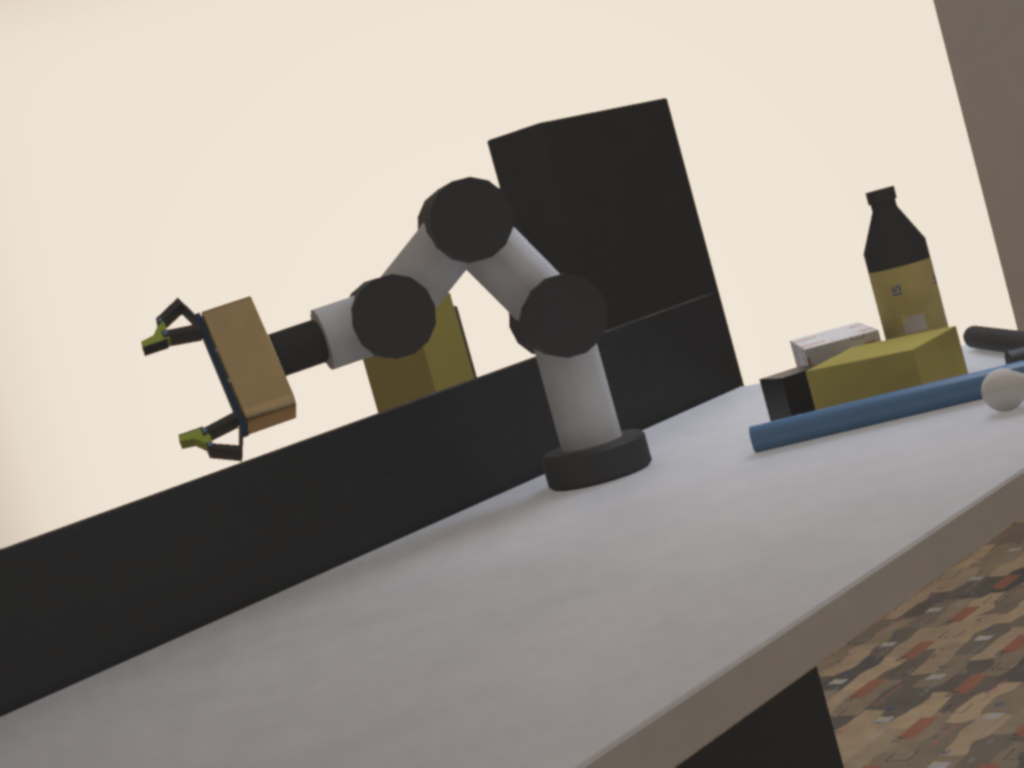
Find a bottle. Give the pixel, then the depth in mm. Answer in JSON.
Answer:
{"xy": [900, 270], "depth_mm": 1773}

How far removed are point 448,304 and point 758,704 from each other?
1965mm

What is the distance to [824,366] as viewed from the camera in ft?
5.499

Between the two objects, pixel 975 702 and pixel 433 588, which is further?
pixel 975 702

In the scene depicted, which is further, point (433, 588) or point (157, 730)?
point (433, 588)

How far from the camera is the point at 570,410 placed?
170.9cm

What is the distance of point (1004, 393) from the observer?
145.0cm

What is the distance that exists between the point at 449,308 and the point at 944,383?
1.401 metres

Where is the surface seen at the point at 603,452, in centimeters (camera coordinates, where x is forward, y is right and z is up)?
(168.8, 8.8, -6.6)

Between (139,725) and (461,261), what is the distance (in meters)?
0.642

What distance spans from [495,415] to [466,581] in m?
0.481

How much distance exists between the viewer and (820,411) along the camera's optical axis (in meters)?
1.592

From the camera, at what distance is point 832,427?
5.198 feet

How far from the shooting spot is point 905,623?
341.4 cm

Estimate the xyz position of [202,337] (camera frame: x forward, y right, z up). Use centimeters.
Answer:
(168.8, -29.7, 4.5)

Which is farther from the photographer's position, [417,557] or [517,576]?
[417,557]

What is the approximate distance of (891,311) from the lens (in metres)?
1.787

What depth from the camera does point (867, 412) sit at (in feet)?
5.166
